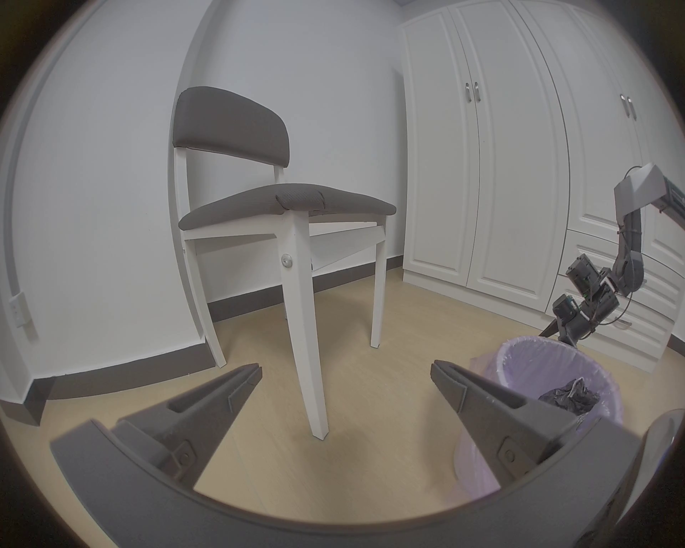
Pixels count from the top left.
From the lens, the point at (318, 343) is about 61 cm away.
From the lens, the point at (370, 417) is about 35 cm away.
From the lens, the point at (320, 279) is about 99 cm away.
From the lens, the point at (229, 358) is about 50 cm away.
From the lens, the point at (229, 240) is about 46 cm away.
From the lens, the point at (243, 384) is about 7 cm away.
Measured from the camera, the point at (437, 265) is 92 cm away.
